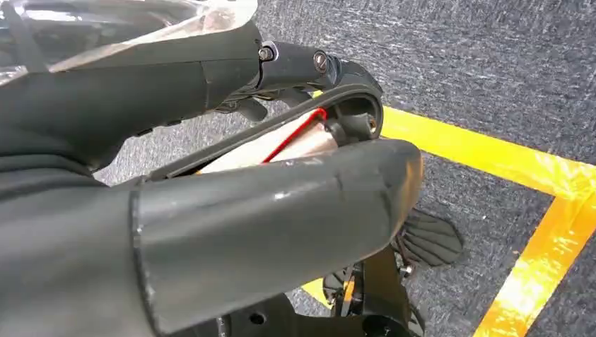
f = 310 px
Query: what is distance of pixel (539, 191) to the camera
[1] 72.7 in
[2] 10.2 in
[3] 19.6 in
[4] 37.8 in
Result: [3] 19.6 in
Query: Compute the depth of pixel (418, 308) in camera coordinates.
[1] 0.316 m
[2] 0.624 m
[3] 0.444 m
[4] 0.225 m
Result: [2] 0.624 m
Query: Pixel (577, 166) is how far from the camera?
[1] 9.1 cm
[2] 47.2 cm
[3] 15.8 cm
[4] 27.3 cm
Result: [2] 47.2 cm
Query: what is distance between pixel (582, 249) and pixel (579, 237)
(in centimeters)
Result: 1.9 cm
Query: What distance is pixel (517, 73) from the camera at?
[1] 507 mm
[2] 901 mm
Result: [1] 507 mm
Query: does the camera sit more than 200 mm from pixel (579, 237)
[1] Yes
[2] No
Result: [1] Yes
